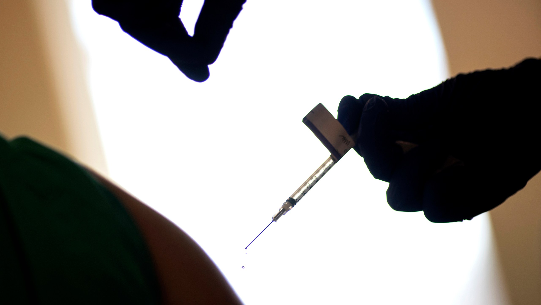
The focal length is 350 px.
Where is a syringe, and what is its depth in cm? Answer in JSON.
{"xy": [329, 142], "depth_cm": 21.2}
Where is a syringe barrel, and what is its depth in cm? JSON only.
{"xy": [304, 187], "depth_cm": 23.4}
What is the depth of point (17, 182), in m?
0.100
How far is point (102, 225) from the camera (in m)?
0.105
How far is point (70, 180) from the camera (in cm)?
10.7
